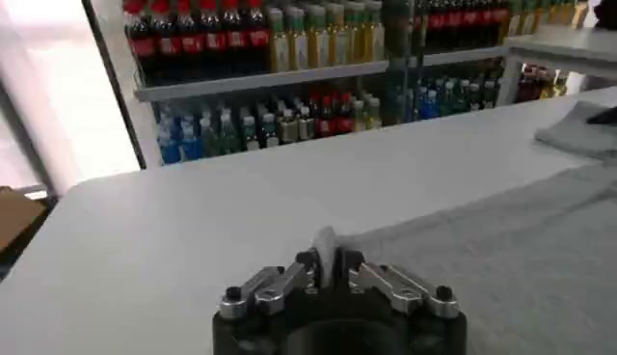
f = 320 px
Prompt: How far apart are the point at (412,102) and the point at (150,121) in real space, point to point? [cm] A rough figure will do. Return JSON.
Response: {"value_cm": 98}

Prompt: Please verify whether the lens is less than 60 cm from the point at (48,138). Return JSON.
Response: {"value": false}

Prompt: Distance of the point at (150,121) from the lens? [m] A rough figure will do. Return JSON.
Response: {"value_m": 1.21}

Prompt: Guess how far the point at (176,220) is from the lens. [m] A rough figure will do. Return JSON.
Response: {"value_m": 0.29}

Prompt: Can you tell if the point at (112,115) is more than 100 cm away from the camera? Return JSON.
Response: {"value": true}

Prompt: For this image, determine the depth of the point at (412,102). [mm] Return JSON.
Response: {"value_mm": 1160}

